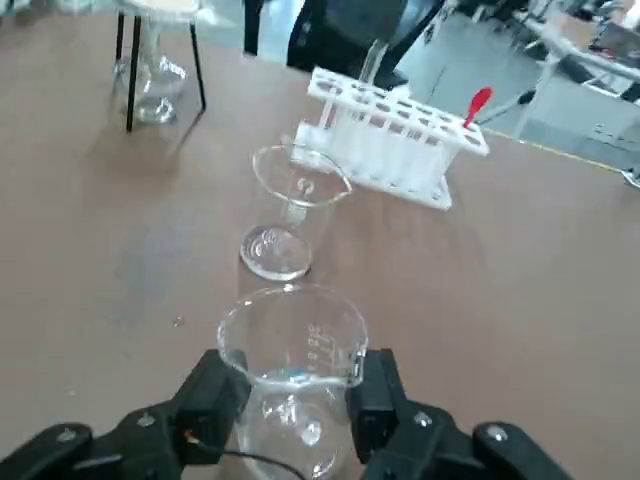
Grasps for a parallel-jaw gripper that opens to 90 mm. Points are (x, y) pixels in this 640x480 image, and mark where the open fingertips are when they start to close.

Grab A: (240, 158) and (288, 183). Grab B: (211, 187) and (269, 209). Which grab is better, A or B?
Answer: A

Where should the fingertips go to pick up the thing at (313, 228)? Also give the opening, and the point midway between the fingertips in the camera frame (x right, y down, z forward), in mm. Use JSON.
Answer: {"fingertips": [[243, 175], [339, 214]], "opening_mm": 89, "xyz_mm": [-27, -42, 333]}

